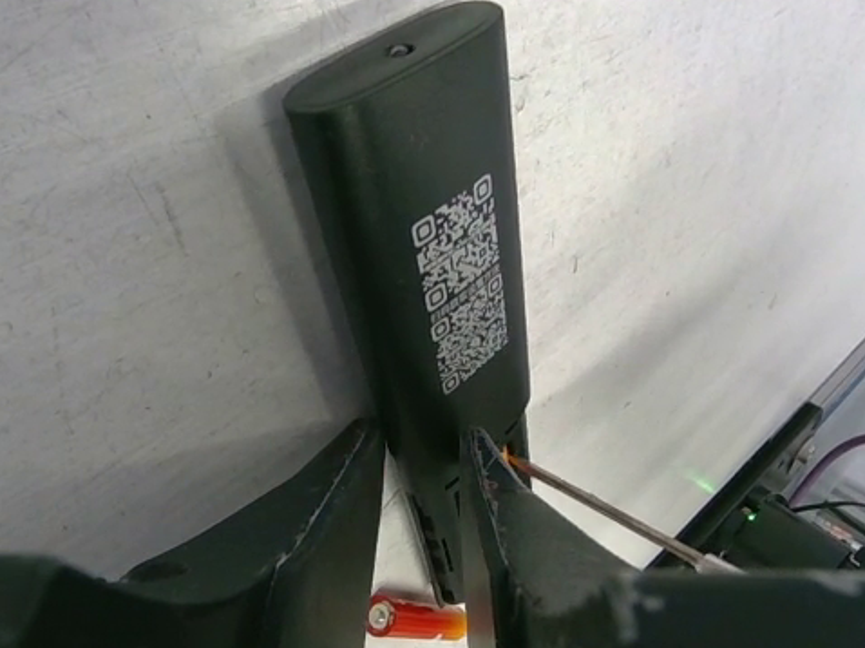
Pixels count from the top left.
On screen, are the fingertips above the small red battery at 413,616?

Yes

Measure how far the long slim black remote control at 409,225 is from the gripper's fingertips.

2.1 in

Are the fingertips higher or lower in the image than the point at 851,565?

Higher

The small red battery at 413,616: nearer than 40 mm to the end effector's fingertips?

No

